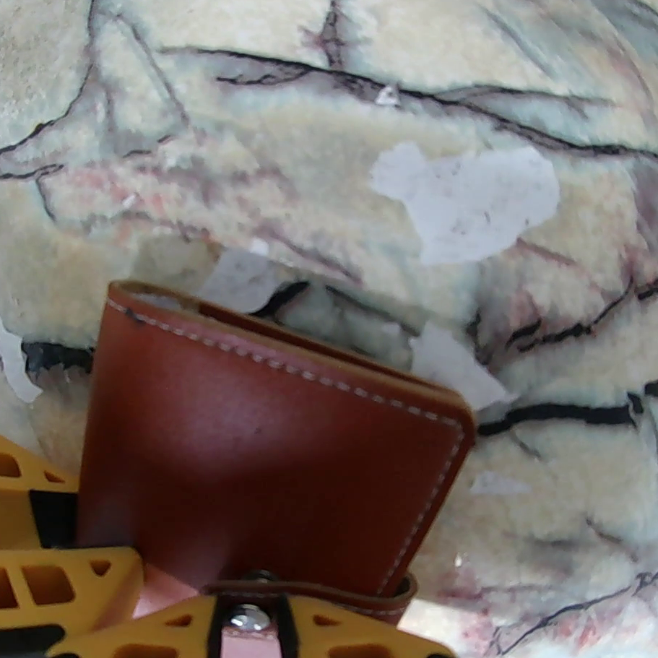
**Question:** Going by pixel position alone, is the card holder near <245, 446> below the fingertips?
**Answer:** No

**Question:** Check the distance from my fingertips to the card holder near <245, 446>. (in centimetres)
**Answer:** Approximately 3.0 cm

